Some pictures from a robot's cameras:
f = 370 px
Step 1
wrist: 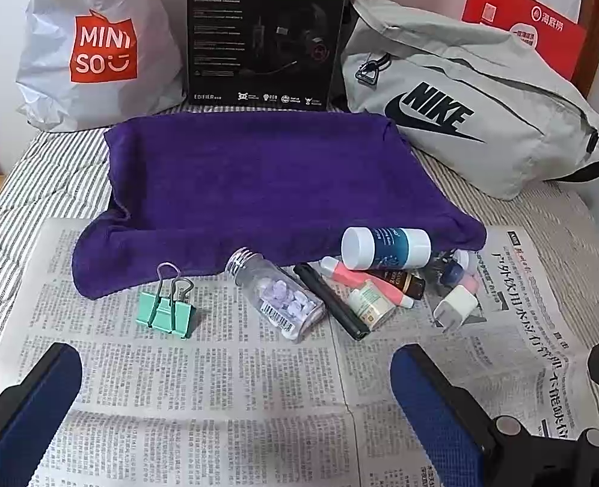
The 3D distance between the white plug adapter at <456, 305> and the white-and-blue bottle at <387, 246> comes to 7.9 cm.
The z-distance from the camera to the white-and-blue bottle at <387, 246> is 30.1 cm.
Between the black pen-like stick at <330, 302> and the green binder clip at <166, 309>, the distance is 12.5 cm.
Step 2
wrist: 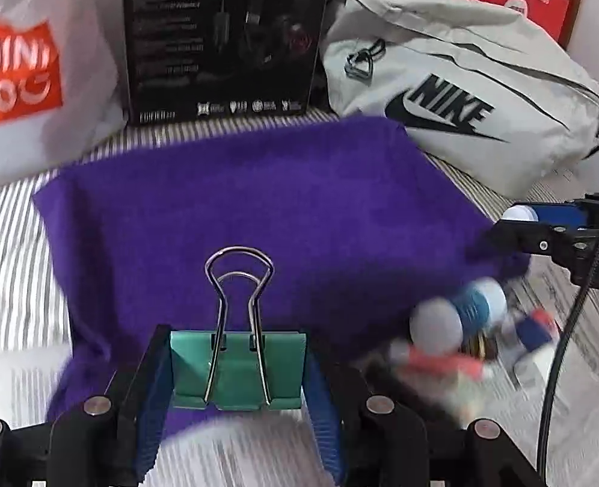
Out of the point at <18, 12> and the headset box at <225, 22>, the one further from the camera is the headset box at <225, 22>.
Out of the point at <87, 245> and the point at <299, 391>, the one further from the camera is the point at <87, 245>.
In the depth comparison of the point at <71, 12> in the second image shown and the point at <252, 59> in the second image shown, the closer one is the point at <71, 12> in the second image shown.
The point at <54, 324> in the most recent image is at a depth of 20.7 cm.
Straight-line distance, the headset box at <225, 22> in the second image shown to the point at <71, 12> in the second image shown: 15.7 cm.
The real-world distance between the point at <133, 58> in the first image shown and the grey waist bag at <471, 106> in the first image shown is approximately 42.1 cm.
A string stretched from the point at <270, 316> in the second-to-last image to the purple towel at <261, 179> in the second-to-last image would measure 17.4 cm.
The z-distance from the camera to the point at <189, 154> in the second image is 30.3 cm.
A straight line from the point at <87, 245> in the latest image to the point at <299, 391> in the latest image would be 19.8 cm long.
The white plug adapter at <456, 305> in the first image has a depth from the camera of 29.2 cm.
